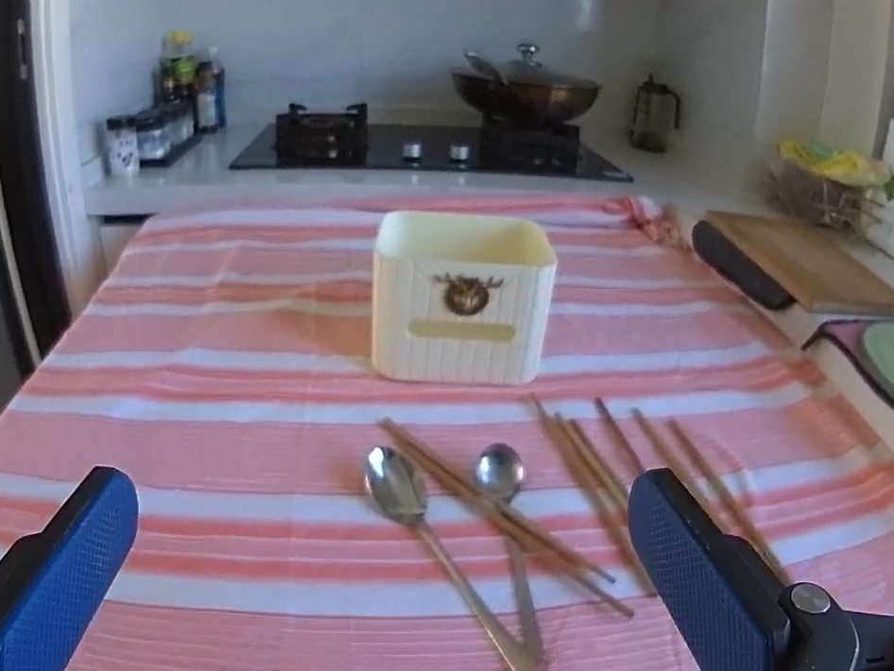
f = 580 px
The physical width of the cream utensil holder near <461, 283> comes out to 15.5 cm.
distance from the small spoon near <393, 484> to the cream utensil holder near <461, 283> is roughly 18.1 cm
